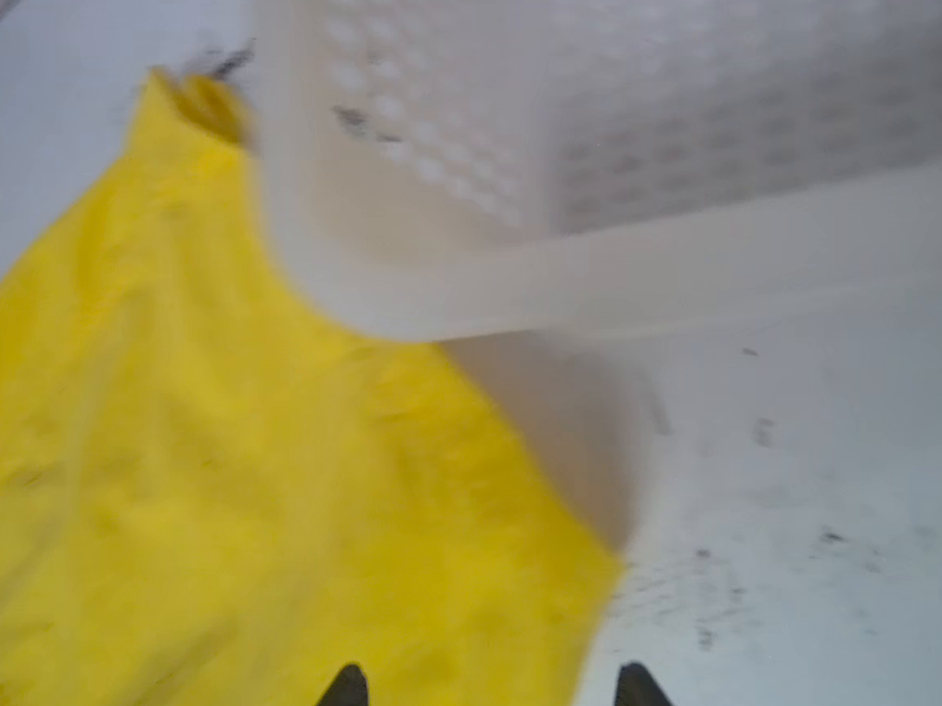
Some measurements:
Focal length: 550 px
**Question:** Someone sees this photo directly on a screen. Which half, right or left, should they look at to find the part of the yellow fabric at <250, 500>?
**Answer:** left

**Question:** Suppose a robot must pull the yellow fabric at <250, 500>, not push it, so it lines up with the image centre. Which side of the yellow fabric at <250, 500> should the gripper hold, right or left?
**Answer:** right

